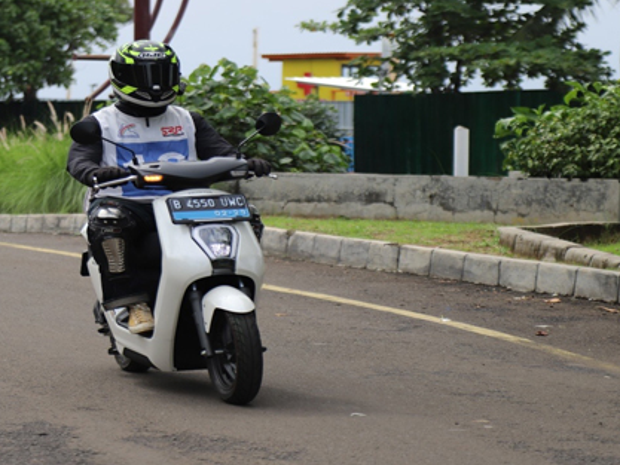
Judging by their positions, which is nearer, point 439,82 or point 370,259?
point 370,259

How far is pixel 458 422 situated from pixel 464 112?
15.5 metres

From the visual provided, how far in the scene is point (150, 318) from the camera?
20.8ft

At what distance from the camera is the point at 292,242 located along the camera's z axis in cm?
1277

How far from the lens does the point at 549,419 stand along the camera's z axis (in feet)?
19.6

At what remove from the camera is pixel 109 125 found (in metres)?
6.71

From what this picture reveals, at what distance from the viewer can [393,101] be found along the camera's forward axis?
21952mm

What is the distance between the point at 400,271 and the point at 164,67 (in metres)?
5.24

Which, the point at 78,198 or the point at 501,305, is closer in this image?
the point at 501,305

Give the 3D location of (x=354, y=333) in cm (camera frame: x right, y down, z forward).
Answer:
(27, 62, 841)

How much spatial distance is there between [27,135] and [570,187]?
990 centimetres

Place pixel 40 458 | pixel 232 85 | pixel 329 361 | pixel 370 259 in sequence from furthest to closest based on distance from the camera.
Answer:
pixel 232 85 → pixel 370 259 → pixel 329 361 → pixel 40 458

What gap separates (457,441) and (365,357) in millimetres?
2124

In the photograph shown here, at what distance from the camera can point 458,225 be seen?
1403cm

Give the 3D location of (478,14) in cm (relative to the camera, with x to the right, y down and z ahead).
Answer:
(308, -401, 2516)

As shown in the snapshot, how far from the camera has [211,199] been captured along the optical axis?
6183 mm

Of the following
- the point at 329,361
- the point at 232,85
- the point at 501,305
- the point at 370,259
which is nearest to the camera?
the point at 329,361

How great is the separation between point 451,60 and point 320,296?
1545 cm

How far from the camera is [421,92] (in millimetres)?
23535

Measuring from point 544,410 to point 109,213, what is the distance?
7.18 feet

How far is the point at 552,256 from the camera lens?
36.5ft

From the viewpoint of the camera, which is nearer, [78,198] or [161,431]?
[161,431]

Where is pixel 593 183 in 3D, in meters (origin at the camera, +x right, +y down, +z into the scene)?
(2.78, -0.48, 13.50)
